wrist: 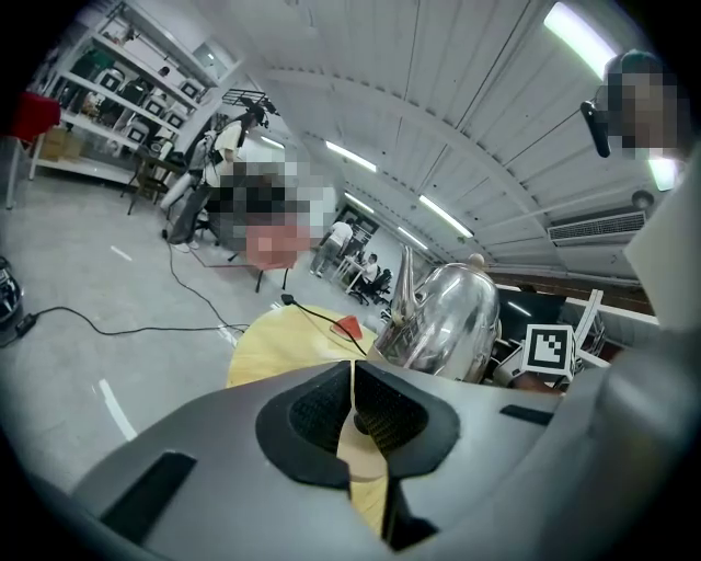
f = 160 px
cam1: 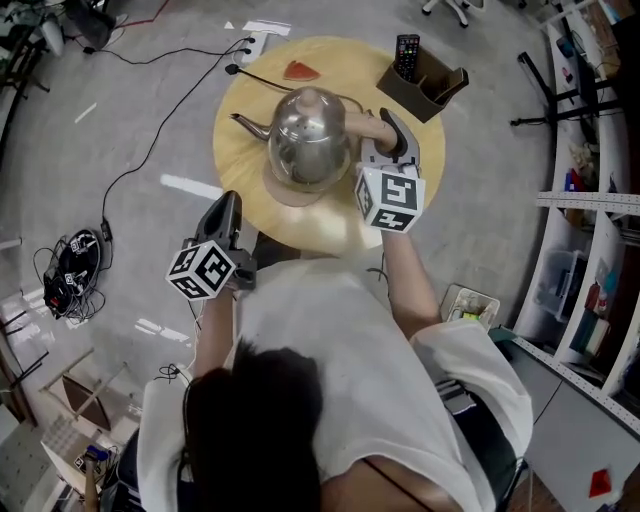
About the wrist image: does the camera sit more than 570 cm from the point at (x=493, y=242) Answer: Nope
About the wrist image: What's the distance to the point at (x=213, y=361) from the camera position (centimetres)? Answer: 72 cm
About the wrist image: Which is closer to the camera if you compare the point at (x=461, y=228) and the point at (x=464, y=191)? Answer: The point at (x=464, y=191)
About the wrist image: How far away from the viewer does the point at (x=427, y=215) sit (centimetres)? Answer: 396 cm
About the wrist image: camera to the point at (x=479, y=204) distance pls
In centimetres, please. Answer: 230 cm
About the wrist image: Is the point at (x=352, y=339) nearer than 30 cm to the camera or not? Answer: Nope
